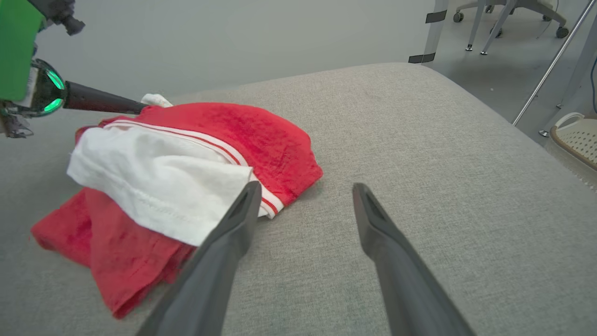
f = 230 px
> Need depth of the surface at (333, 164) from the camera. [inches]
About 9.1 inches from the camera.
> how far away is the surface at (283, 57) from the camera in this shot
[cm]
56.3 centimetres or so.
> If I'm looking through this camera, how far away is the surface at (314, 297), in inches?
6.0 inches.
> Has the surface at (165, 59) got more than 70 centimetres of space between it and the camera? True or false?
false
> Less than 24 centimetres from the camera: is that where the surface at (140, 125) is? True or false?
true
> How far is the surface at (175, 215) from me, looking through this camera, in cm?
That's 14.0 centimetres.
